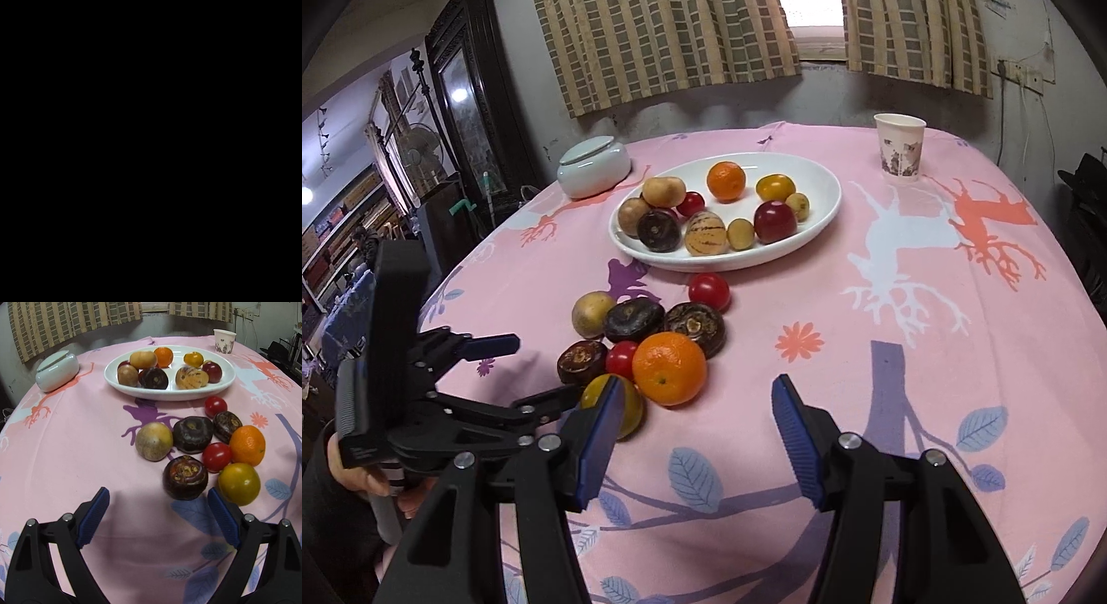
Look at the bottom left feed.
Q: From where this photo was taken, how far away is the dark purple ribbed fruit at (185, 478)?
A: Roughly 11.9 cm.
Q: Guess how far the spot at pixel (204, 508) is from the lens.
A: 12.0 cm or so.
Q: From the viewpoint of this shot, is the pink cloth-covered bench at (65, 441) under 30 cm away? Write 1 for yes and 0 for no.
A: 1
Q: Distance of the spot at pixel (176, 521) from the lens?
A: The spot at pixel (176, 521) sits about 11.8 cm away.
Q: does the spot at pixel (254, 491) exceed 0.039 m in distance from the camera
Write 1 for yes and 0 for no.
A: 1
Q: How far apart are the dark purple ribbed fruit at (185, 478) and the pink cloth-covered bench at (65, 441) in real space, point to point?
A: Best guess: 17.1 cm.
